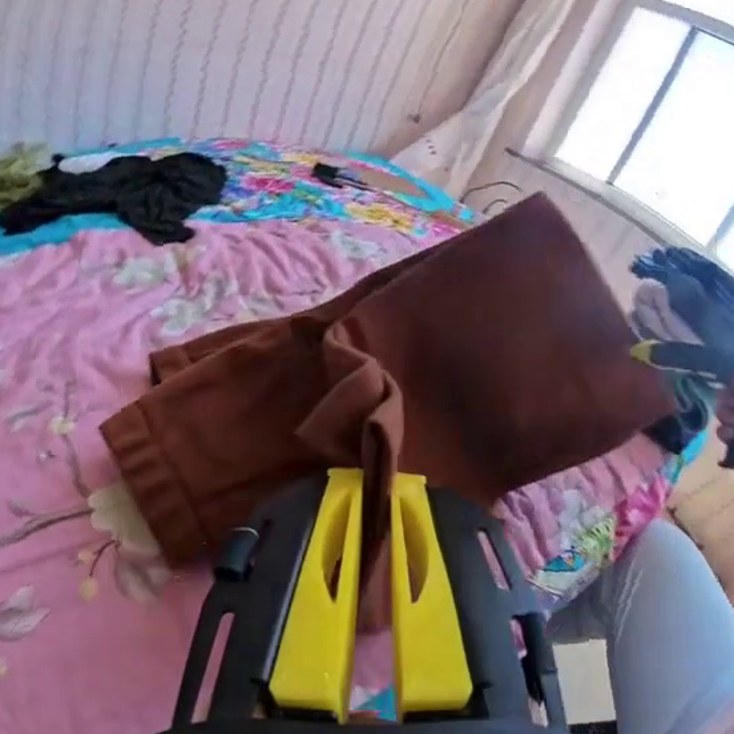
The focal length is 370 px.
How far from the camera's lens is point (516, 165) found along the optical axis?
1.96 meters

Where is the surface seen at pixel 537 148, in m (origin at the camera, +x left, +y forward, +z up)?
(-0.949, 1.919, 1.339)

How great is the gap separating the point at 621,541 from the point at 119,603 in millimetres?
603

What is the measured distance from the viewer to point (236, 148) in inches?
56.56

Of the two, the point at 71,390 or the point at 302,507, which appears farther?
the point at 71,390

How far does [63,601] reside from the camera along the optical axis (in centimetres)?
18.4

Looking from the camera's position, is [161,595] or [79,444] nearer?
[161,595]

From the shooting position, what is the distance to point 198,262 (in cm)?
58.8

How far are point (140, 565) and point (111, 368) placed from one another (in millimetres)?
235

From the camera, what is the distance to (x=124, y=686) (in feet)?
0.51

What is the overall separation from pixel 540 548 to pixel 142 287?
2.090ft

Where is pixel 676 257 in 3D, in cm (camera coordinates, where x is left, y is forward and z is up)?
(-61.7, 60.8, 27.0)

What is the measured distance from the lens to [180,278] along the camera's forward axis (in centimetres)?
55.5

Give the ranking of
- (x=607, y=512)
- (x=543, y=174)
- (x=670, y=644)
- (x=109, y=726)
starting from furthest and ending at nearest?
1. (x=543, y=174)
2. (x=607, y=512)
3. (x=670, y=644)
4. (x=109, y=726)

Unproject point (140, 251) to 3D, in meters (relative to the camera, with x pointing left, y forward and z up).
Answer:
(0.385, 0.582, 0.218)

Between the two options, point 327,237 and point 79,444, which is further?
point 327,237

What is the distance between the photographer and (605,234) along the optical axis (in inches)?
64.33

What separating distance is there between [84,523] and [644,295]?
2.989 feet

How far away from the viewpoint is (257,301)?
558 millimetres

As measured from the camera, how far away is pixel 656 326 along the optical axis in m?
0.61

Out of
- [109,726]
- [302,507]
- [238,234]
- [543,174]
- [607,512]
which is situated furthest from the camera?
[543,174]

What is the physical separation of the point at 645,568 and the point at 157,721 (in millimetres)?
596

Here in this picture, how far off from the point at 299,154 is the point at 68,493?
167.0cm
